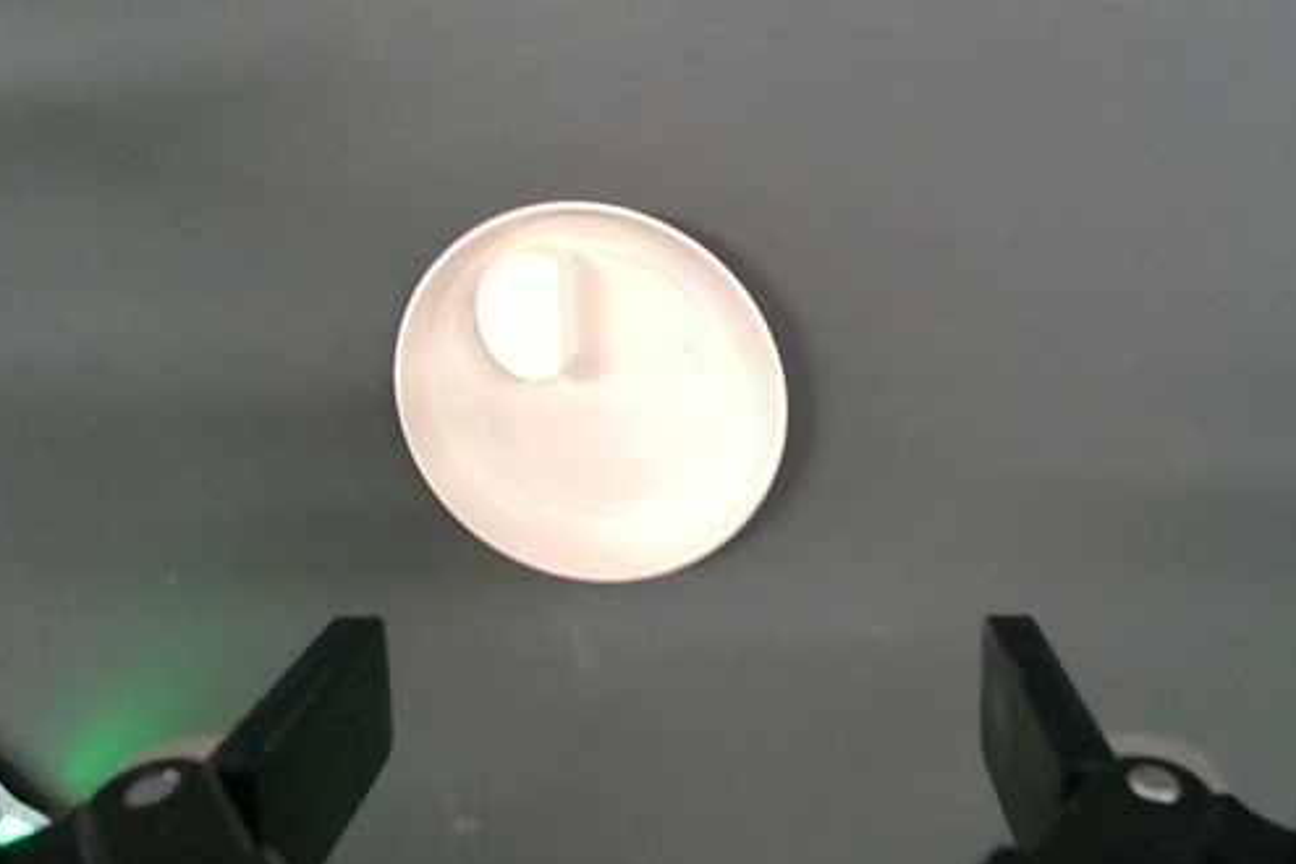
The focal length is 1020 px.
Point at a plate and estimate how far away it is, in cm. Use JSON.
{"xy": [606, 449], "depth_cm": 52.4}
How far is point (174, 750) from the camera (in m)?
0.612
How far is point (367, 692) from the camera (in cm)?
14.5
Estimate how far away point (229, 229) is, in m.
0.524
